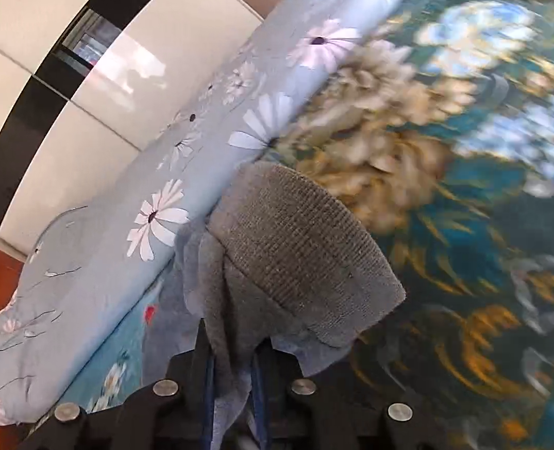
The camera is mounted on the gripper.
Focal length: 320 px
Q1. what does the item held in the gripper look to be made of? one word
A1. Fabric

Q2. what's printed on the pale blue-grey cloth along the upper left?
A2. It has white daisy-like flowers printed on it.

Q3. In the actual world, the point at column 84, row 162 is how far from the grey garment located at column 297, row 262 in cm? Use a full sentence.
A3. The straight-line distance between the point at column 84, row 162 and the grey garment located at column 297, row 262 is 186.6 cm.

Q4. Straight-line distance, the point at column 82, row 99 to the point at column 386, row 160 in cm? Use a full sentence.
A4. The vector from the point at column 82, row 99 to the point at column 386, row 160 has a length of 169.9 cm.

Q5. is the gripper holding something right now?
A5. Yes, it's holding a bunched-up grey cloth item.

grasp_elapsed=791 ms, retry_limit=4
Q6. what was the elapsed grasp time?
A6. 791 ms

